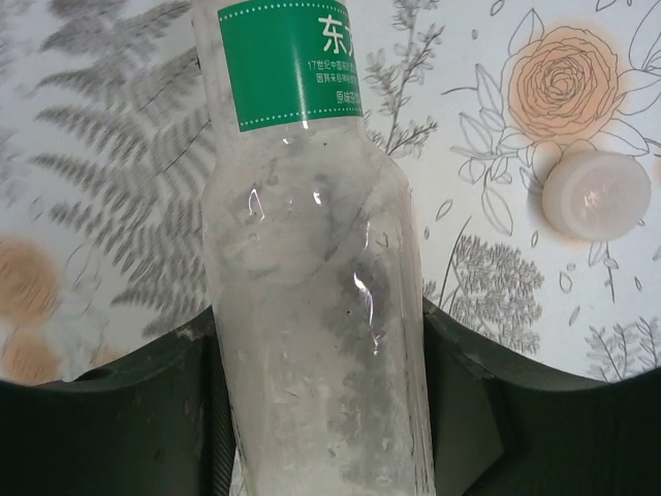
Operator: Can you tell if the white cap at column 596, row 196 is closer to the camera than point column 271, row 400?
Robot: no
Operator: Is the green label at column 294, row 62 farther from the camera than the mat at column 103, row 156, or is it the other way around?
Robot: the mat
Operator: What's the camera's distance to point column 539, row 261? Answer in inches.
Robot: around 6.3 inches
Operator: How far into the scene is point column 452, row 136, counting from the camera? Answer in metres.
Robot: around 0.151 metres
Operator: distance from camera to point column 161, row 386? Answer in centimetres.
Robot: around 7.1 centimetres
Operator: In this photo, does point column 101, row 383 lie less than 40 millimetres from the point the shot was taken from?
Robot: no
